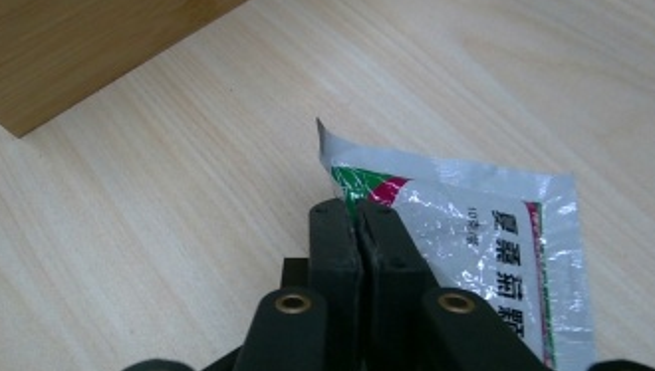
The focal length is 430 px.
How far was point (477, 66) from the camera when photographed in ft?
0.522

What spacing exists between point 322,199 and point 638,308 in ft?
0.300

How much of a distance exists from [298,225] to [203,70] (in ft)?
0.242

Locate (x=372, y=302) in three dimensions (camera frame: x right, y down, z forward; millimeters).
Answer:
(8, 21, 77)

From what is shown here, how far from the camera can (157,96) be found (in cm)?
15.7

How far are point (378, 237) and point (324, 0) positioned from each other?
0.125 meters

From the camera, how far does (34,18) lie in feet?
0.422

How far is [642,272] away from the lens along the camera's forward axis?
4.82 inches

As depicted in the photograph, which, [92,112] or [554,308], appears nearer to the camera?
[554,308]

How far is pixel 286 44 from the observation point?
0.549 feet

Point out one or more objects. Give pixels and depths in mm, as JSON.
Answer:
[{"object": "tea sachet", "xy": [475, 256], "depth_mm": 102}]

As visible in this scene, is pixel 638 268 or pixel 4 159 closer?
pixel 638 268

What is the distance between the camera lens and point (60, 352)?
115 mm

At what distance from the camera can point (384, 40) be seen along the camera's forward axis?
16.7 cm

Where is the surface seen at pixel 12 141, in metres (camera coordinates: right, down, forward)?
(-0.113, -0.016, 0.150)

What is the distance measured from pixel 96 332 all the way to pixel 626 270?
15.1 cm

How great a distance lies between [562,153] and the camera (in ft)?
0.463

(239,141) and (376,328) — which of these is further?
(239,141)
